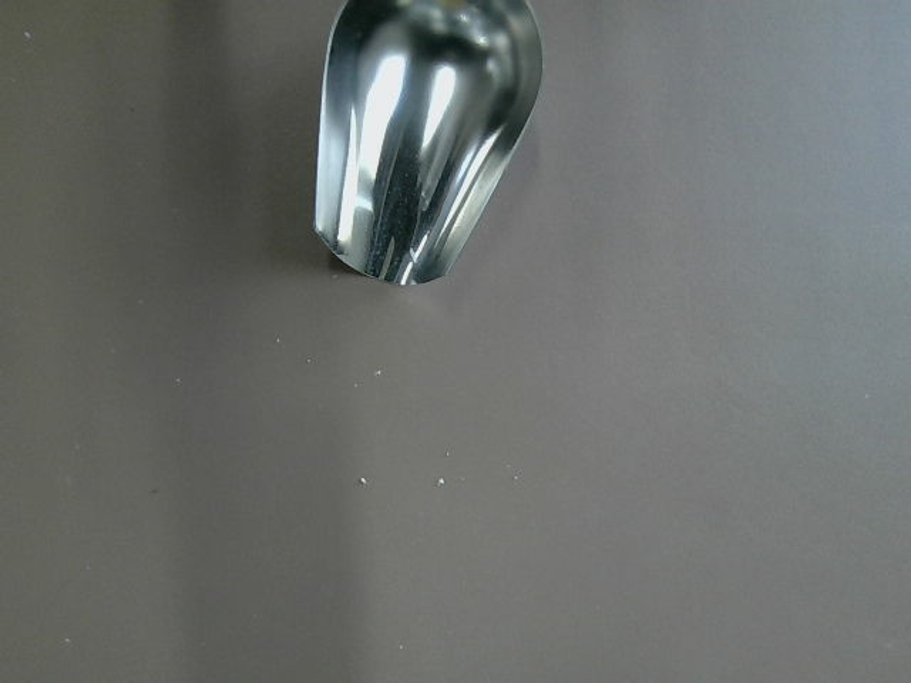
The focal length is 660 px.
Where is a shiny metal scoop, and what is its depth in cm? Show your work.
Location: (424, 135)
Endpoints: (317, 135), (516, 145)
Size in the image = sqrt((516 - 317)**2 + (145 - 135)**2) = 199 px
Physical size ~ 9.2 cm
Distance from the camera = focal length * physical size / size in the image = 660 * 9.2 / 199 = 30.5 cm
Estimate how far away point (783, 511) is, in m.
0.340
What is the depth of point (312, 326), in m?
0.336
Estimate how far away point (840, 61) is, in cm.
33.7
